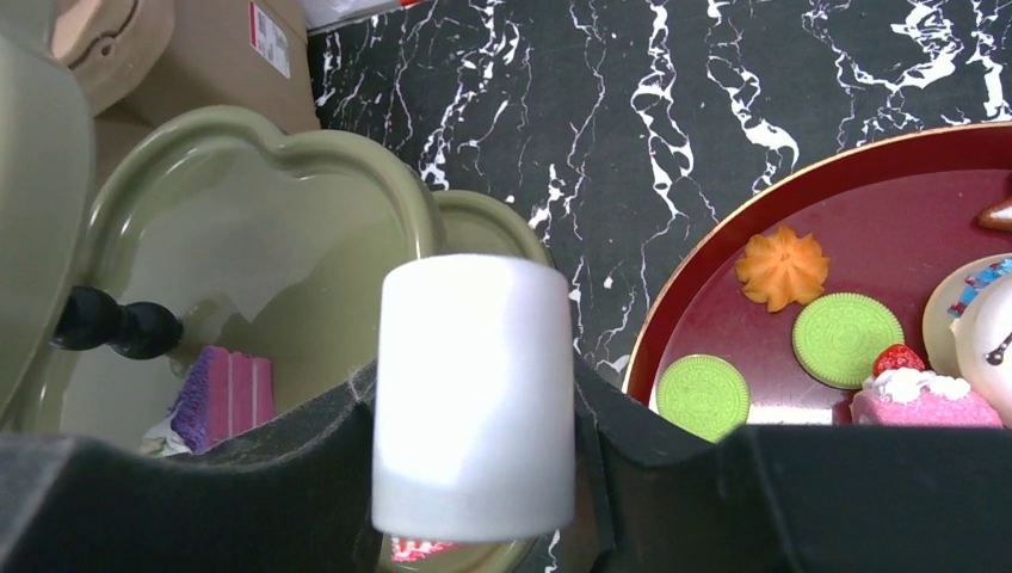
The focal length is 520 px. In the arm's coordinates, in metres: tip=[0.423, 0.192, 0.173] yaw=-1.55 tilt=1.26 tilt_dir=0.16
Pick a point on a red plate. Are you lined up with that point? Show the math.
Red plate: pixel (890, 199)
Going straight down, the gripper lands at: (605, 412)
Gap right in the picture ≈ 0.153 m
Gap up in the picture ≈ 0.093 m
Picture right, in the arm's axes = (cos(yaw), sin(yaw)) = (cos(-1.55), sin(-1.55)) = (0.021, -1.000)
Picture up, in the arm's axes = (-sin(yaw), cos(yaw)) = (1.000, 0.021)
Move = gap right * picture right + gap up * picture up = 0.153 * (0.021, -1.000) + 0.093 * (1.000, 0.021) = (0.096, -0.151) m
Target = tip + move = (0.423, 0.192) + (0.096, -0.151) = (0.519, 0.041) m
Length of the move = sqrt(0.096^2 + (-0.151)^2) = 0.179 m
Lined up (within 0.02 m)? 0.179 >= 0.02, so no
